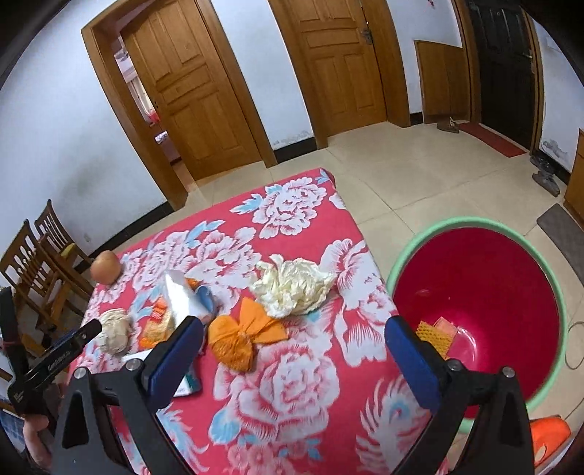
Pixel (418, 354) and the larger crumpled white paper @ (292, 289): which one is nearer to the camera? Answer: pixel (418, 354)
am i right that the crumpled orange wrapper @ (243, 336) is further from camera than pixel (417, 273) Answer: nope
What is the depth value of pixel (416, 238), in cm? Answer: about 23.4cm
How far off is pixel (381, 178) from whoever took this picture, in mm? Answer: about 1227mm
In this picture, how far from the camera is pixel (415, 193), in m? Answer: about 1.062m
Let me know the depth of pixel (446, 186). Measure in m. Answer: about 1.024m
